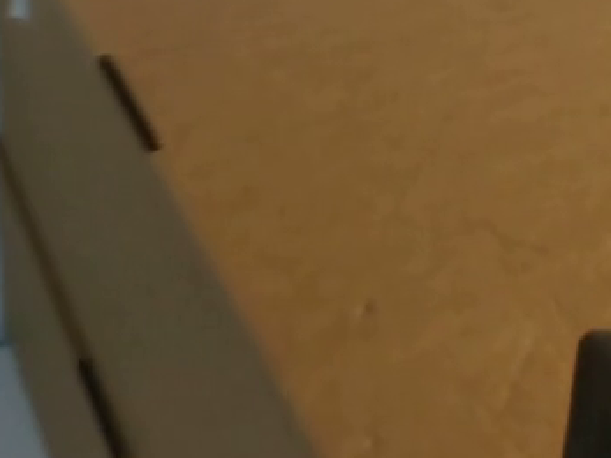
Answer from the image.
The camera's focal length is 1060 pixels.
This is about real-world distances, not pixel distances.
- The spot at x=228, y=34 is how far from the spot at x=309, y=99?
- Roughly 4.0 cm
- Is it the spot at x=309, y=99 or the spot at x=333, y=430 that's farther from the camera?
- The spot at x=309, y=99
- From where the camera is, is the spot at x=210, y=217 the more distant one compared to the spot at x=432, y=30?
- Nope
- is the spot at x=228, y=34 behind the spot at x=405, y=384 depth-wise
- Yep
- What's the depth to the spot at x=511, y=453?
- Roughly 24.3 cm
